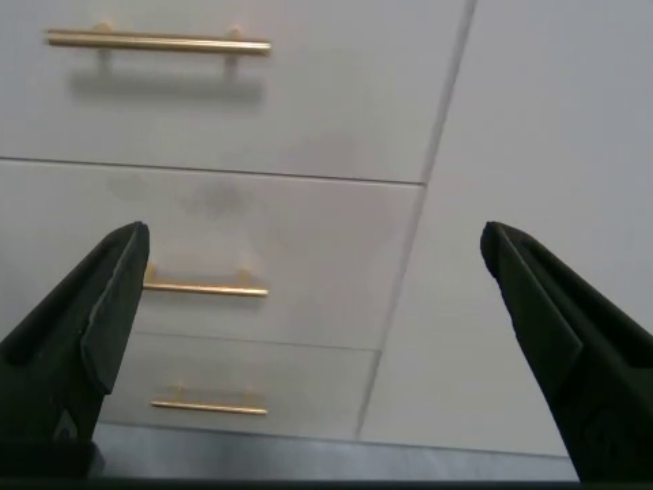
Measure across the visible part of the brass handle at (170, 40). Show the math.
Physical size ≈ 14.2 cm
Edges: (46, 34), (271, 45)
Apparent size = sqrt((271 - 46)^2 + (45 - 34)^2) = 225 px
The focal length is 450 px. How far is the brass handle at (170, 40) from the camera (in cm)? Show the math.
Depth = focal length * physical size / apparent size = 450 * 14.2 / 225 = 28.4 cm
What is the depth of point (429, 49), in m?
0.298
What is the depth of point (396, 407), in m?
0.608
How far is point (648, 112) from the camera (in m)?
0.318
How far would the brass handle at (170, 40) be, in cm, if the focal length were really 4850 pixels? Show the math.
Depth = focal length * physical size / apparent size = 4850 * 14.2 / 225 = 306.1 cm
